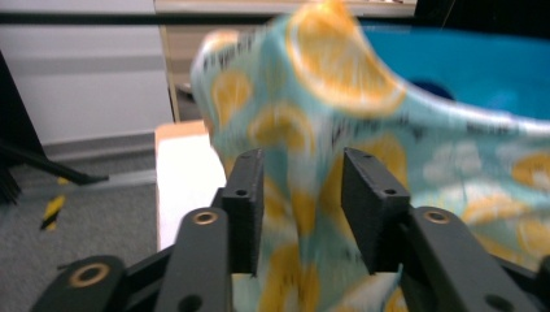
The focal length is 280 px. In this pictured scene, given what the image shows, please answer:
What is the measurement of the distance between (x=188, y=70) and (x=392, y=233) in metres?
1.55

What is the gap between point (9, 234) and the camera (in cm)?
104.5

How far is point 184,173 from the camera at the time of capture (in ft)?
1.44

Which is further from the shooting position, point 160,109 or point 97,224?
point 160,109

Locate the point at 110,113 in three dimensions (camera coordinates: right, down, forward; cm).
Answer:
(-83.1, -21.3, 141.3)

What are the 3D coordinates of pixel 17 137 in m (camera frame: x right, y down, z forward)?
(-1.036, -0.076, 1.122)

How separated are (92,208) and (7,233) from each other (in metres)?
0.28

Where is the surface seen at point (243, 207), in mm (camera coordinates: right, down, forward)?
(-9, 14, 74)

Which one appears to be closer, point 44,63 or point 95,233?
point 95,233

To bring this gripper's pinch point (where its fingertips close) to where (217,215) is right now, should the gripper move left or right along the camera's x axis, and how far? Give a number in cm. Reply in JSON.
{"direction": "left", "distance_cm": 2.4}

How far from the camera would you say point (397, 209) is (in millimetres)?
71

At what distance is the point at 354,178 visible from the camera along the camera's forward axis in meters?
0.09

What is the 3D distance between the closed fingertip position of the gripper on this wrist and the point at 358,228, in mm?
34

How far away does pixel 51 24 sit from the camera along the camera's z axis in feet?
2.98

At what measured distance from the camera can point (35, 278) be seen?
0.91 metres

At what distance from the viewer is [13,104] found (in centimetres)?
105.8

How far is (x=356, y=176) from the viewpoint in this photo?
0.290 feet

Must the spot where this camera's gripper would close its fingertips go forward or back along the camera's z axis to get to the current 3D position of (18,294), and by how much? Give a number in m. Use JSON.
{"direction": "forward", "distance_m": 0.758}

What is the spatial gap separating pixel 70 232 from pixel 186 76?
0.88m

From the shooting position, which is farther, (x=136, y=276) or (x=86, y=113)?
(x=86, y=113)

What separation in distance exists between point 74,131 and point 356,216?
167.3 centimetres

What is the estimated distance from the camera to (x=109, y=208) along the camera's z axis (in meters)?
1.18

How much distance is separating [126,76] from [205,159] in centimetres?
112.9

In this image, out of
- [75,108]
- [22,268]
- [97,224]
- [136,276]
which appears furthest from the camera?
[75,108]

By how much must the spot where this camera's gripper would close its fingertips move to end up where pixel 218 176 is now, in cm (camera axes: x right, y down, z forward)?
(-9.8, 2.4, 32.3)

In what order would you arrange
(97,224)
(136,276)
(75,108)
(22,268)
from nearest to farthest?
(136,276)
(22,268)
(97,224)
(75,108)
